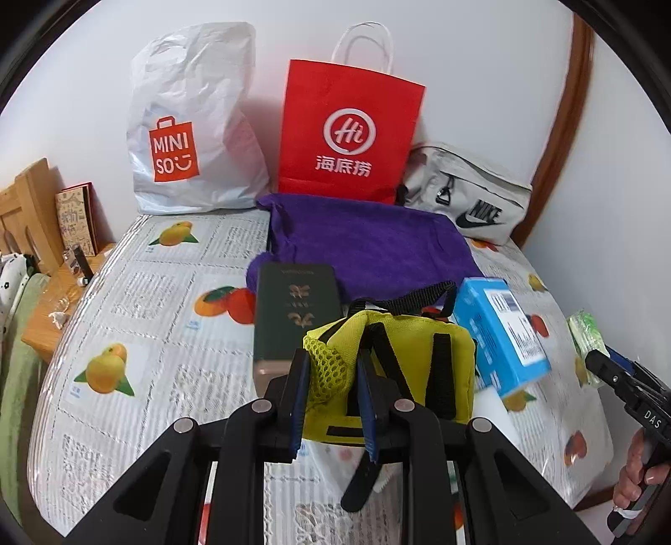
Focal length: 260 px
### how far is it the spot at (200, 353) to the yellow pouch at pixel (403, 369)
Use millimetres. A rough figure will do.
203 millimetres.

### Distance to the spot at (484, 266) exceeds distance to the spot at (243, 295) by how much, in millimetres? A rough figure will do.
157 millimetres.

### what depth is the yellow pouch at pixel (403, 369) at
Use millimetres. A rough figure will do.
133 millimetres.

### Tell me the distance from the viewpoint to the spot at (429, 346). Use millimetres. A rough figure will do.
137 millimetres.

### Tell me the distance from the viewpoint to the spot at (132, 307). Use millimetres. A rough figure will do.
249 millimetres.

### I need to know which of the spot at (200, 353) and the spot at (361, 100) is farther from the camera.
The spot at (361, 100).

